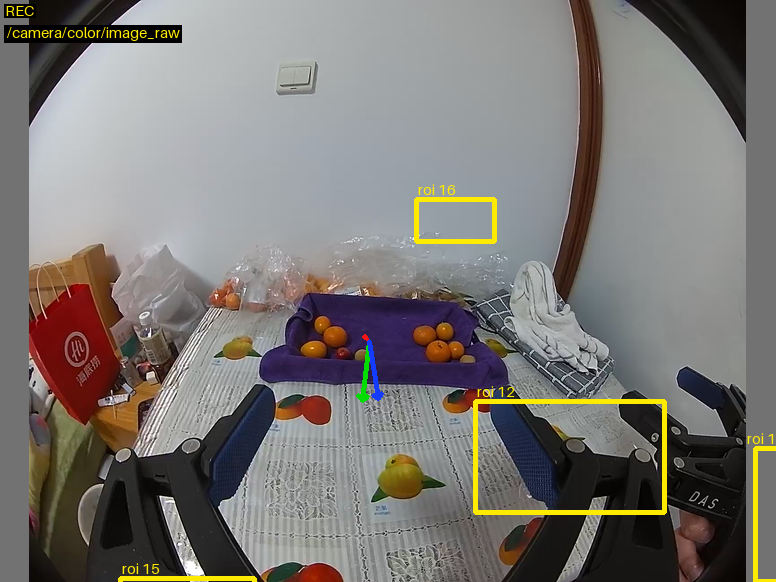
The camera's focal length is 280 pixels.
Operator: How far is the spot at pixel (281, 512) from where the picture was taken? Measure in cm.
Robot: 21.6 cm
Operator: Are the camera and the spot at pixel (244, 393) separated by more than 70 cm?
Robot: No
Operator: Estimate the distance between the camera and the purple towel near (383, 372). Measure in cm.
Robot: 40.4 cm
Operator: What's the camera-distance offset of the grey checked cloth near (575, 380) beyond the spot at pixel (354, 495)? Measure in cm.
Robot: 15.3 cm
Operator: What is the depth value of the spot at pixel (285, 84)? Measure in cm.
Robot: 43.3 cm
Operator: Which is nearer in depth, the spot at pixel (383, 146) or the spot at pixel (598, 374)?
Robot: The spot at pixel (598, 374)
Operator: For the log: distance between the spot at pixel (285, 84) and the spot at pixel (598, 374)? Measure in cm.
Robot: 91.1 cm
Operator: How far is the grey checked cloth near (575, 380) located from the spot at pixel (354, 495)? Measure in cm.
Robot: 41.9 cm
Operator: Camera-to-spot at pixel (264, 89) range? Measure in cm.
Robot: 43.2 cm
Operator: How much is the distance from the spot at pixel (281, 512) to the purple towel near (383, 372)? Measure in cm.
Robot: 24.7 cm
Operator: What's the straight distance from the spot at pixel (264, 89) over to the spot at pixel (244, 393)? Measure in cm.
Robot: 63.3 cm
